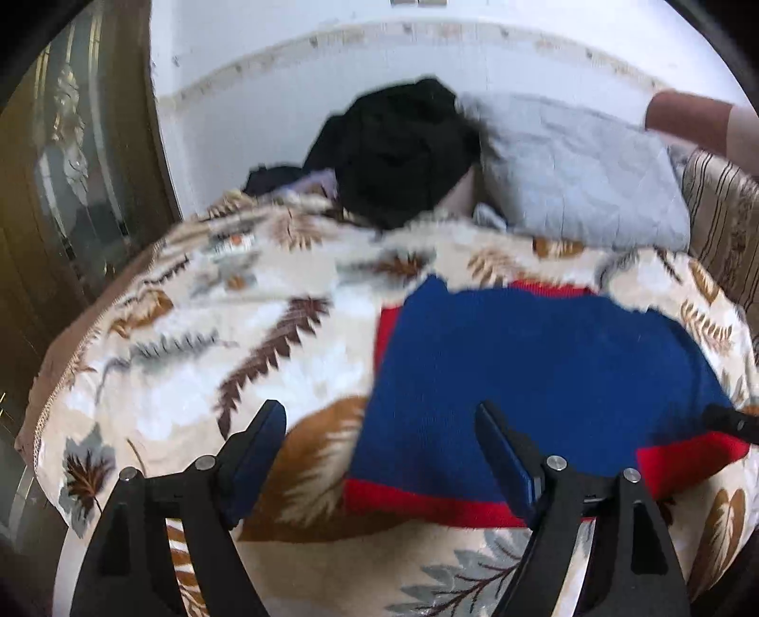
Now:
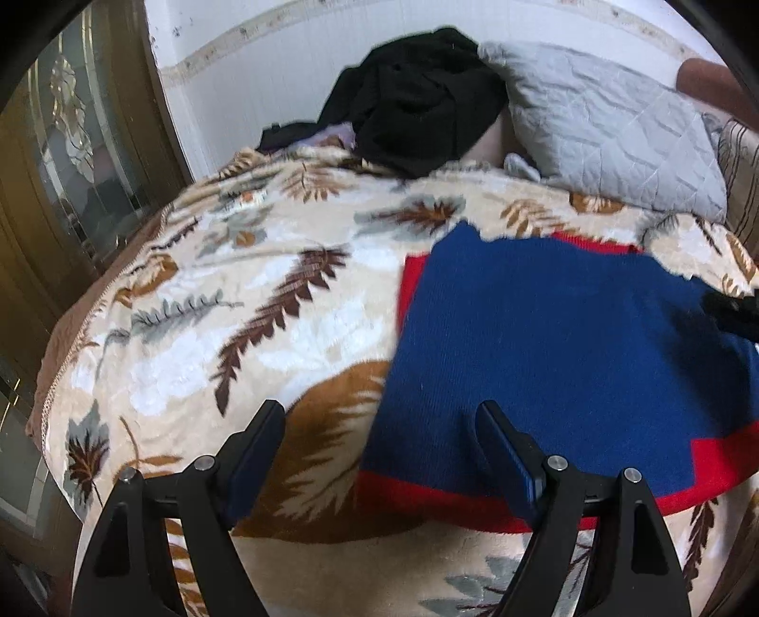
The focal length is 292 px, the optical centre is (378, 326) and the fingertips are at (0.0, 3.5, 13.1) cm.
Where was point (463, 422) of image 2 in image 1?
[437, 442]
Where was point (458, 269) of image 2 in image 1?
[428, 316]
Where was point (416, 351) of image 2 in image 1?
[392, 386]
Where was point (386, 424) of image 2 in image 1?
[369, 443]
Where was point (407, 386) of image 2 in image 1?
[386, 413]
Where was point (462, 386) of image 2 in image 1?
[433, 414]
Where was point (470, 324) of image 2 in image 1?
[435, 365]
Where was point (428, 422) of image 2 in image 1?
[406, 441]
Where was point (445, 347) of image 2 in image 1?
[414, 384]
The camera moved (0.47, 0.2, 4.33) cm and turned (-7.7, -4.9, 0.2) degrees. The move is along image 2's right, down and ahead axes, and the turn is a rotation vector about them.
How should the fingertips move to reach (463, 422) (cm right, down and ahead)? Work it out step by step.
In image 1: (437, 442)
Lens distortion: too large to triangulate
Depth by eye ~ 13.4 cm
Right of the camera ~ 4.2 cm
Down from the camera ~ 4.7 cm
Offset = (right, down, depth) - fingertips = (4.2, 4.7, 13.4) - (0.0, 3.5, 13.1) = (4.2, 1.2, 0.3) cm
Is that point where the fingertips would close? maybe
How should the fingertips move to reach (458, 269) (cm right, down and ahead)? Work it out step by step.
In image 1: (428, 316)
Lens distortion: too large to triangulate
Depth by eye ~ 22.2 cm
Right of the camera ~ 6.3 cm
Down from the camera ~ -4.5 cm
Offset = (right, down, depth) - fingertips = (6.3, -4.5, 22.2) - (0.0, 3.5, 13.1) = (6.3, -8.0, 9.1) cm
Is that point where the fingertips would close? no
